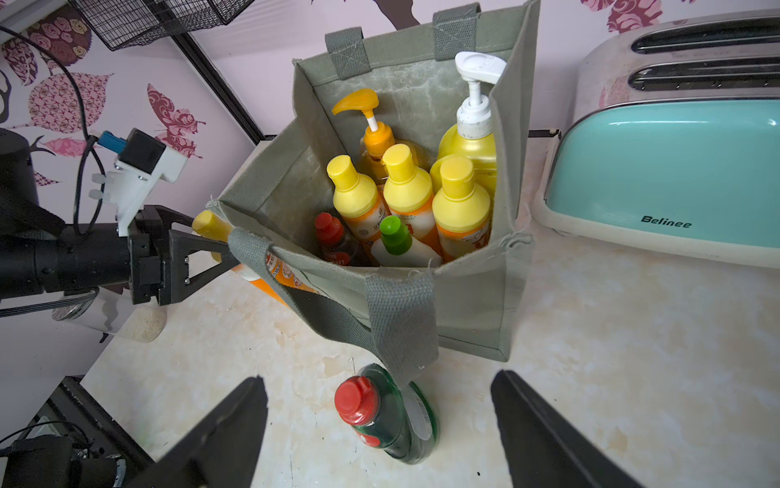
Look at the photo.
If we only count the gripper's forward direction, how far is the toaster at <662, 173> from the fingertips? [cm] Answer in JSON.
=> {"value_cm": 22.7}
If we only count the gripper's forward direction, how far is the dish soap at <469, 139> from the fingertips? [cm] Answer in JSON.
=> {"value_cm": 21.6}
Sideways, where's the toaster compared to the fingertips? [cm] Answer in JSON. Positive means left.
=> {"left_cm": -29.9}
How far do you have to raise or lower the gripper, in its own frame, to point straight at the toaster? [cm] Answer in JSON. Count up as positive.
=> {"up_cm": 1.2}
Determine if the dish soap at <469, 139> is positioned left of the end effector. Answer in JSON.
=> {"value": false}
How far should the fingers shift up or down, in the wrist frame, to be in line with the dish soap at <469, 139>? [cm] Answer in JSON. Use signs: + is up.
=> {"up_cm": 4.6}
